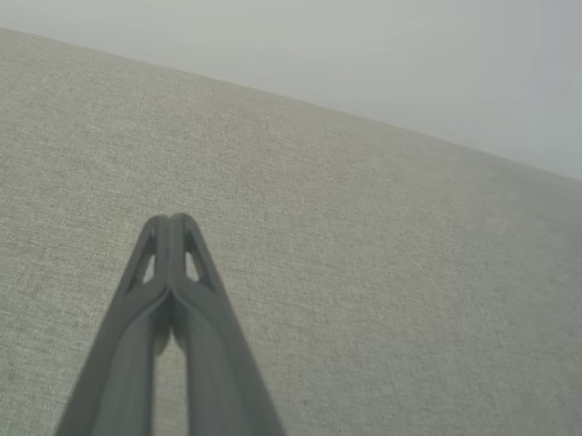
Q1. How far into the scene is the surface at [145, 195], counting from the camera? Roughly is fine.
A1. 26 centimetres.

Q2. Please give distance of the surface at [145, 195] from the surface at [357, 2]. Roughly is fine.
A2. 49 centimetres.

Q3. how far away is the surface at [106, 381] from the camera in this shot
Roughly is fine.
A3. 6 centimetres.

Q4. Which is at a greater distance from the camera, the surface at [469, 320] or the surface at [357, 2]?
A4. The surface at [357, 2].

Q5. Less than 100 centimetres between the lens and the surface at [354, 54]?
A5. Yep.

